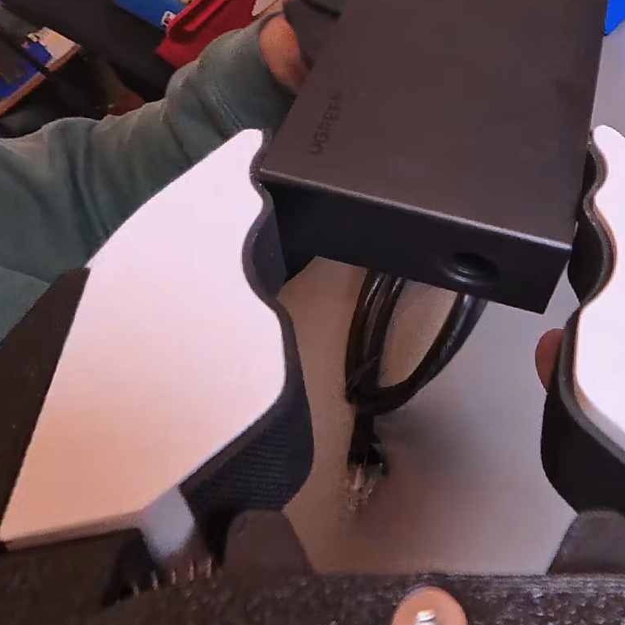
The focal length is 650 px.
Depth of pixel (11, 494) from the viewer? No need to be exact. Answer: 3 inches
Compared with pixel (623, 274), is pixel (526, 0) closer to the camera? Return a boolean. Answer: False
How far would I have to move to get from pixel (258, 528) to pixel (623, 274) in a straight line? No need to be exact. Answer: 2 inches
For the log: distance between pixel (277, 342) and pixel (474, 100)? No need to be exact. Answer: 2 inches
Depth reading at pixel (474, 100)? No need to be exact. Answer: 4 inches
